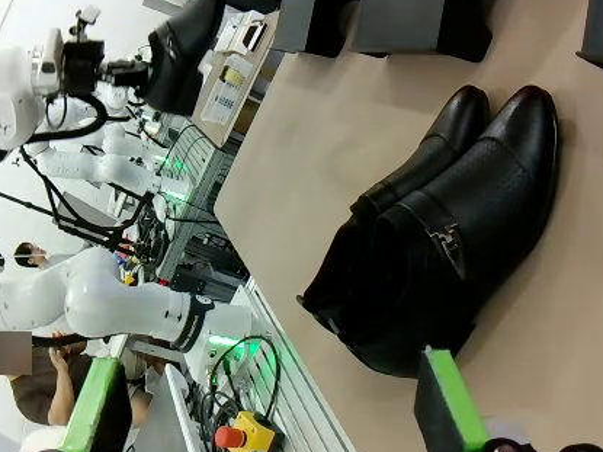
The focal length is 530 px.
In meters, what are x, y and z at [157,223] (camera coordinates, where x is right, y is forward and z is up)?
(-0.648, 2.319, 0.013)

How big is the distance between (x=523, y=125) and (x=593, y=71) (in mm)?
86

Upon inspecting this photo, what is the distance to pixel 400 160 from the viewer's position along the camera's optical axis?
2.017 ft

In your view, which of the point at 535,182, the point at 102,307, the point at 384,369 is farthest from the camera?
the point at 102,307

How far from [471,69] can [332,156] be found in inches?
10.95

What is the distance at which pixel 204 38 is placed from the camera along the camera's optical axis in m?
0.78

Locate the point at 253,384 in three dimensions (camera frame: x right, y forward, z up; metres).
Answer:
(-0.092, 1.016, -0.316)

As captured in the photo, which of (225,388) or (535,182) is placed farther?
(225,388)

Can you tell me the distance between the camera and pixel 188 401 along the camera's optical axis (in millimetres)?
1177

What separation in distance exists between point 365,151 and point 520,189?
1.073ft

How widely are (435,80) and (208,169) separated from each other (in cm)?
160.1

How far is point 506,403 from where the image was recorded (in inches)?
14.43

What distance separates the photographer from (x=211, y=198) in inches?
85.09

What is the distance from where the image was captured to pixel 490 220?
38.9cm

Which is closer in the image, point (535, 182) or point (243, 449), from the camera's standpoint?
point (535, 182)

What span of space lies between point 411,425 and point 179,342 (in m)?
0.71

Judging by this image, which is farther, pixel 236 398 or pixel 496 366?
pixel 236 398

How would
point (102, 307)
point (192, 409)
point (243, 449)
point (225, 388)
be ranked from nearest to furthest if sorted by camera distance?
point (243, 449) < point (102, 307) < point (225, 388) < point (192, 409)

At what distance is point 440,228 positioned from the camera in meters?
0.39

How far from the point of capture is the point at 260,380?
3.259 feet

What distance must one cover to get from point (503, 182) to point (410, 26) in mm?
255

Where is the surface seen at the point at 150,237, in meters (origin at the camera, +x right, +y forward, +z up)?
(-0.703, 2.390, -0.055)

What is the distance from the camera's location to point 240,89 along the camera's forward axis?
209.8 centimetres
